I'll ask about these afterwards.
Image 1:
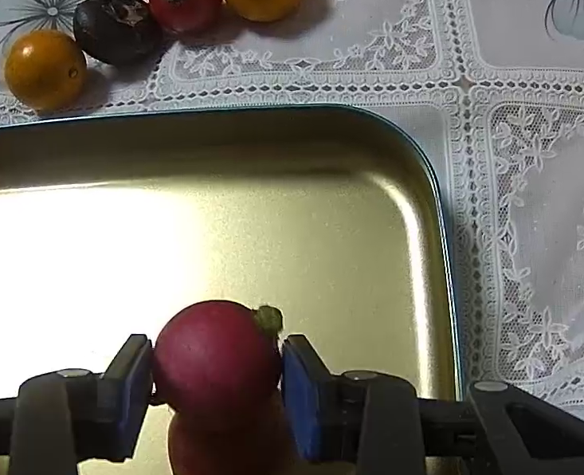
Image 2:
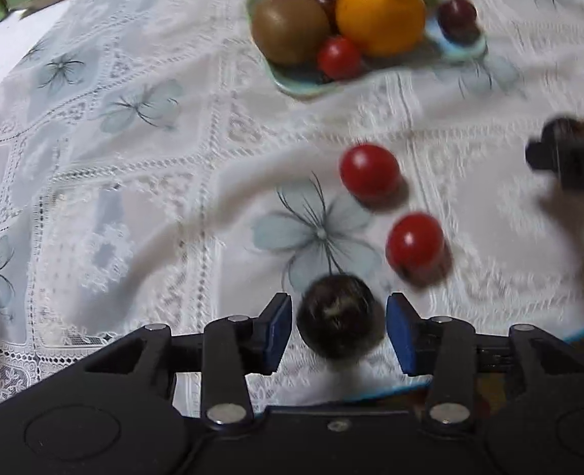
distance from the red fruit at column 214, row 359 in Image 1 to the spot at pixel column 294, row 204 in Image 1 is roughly 11.0cm
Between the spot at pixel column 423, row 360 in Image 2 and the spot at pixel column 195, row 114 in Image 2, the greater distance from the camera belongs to the spot at pixel column 195, row 114 in Image 2.
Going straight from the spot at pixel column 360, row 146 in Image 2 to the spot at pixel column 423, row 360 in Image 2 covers 14.5cm.
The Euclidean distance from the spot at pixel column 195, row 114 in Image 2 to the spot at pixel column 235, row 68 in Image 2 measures 5.5cm.
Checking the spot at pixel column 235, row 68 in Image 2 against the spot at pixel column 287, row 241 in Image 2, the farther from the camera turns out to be the spot at pixel column 235, row 68 in Image 2.
